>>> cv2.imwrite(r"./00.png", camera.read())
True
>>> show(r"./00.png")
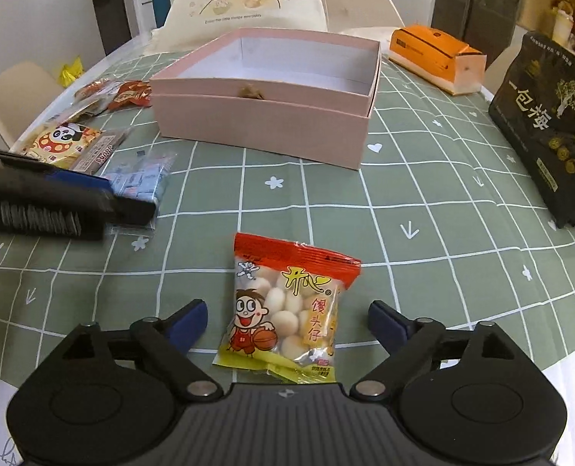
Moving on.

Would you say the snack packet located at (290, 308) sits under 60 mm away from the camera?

no

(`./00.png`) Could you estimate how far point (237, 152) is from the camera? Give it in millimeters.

Measured from the camera, point (237, 152) is 242 mm away.

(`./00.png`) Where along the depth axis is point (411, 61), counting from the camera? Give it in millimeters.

The picture puts point (411, 61) at a depth of 372 mm.

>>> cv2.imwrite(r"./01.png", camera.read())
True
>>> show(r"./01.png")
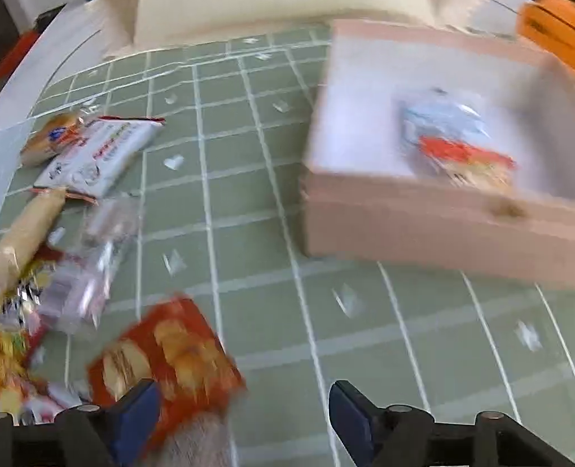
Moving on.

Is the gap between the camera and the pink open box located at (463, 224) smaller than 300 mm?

yes

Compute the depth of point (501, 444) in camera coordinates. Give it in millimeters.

In this image, the depth of point (501, 444) is roughly 75 mm.

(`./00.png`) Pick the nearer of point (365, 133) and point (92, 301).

In the comparison between point (365, 133) and point (92, 301), the closer to the camera is point (92, 301).

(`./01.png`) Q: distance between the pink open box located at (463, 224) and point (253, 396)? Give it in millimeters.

Going straight from the pink open box located at (463, 224) to point (253, 396) covers 139 mm.

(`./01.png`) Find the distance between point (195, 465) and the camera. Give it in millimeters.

The distance from the camera to point (195, 465) is 177 mm.

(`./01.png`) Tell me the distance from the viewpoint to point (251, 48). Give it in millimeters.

The depth of point (251, 48) is 436 mm.

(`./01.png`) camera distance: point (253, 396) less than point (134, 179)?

yes

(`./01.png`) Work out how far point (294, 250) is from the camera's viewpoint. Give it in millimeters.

Looking through the camera, point (294, 250) is about 256 mm away.

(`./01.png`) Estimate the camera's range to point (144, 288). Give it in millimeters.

From the look of it, point (144, 288) is 247 mm from the camera.

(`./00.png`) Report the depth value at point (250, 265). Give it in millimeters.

The picture puts point (250, 265) at a depth of 147 mm.

